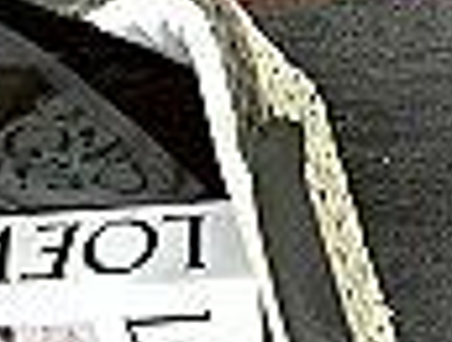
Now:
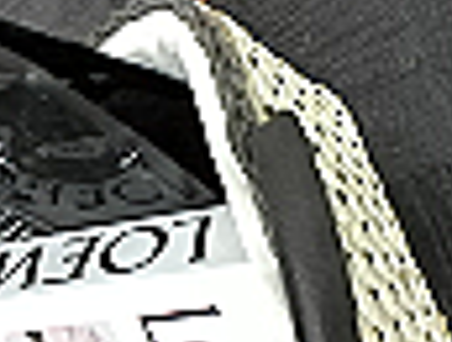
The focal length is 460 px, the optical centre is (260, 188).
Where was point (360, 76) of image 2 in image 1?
[399, 194]
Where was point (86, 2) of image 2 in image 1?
out of view
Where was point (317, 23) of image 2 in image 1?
[374, 103]
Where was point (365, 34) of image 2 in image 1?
[427, 146]
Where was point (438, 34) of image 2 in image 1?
out of view
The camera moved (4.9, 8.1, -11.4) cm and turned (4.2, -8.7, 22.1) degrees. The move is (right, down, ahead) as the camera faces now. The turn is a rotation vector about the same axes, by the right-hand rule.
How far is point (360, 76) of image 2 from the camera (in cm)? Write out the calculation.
Same point in image 1: (399, 194)
Lens distortion: small
Corrected for the turn = (399, 194) rotated by (-4.2, 8.7, -22.1) degrees = (476, 159)
Disparity in x = 476 - 360 = 116 px
Pixels from centre = 476 - 260 = 216 px
Depth = (focal length * move right - pixels from centre * move ahead) / disparity = (460 * 4.9 - 216 * (-11.4)) / 116 = (2254 - (-2462.4)) / 116 = 4716.4 / 116 = 40.7 cm
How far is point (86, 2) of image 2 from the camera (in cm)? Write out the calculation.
Same point in image 1: out of view, so can't triangulate
Estimated depth ~ 55.1 cm
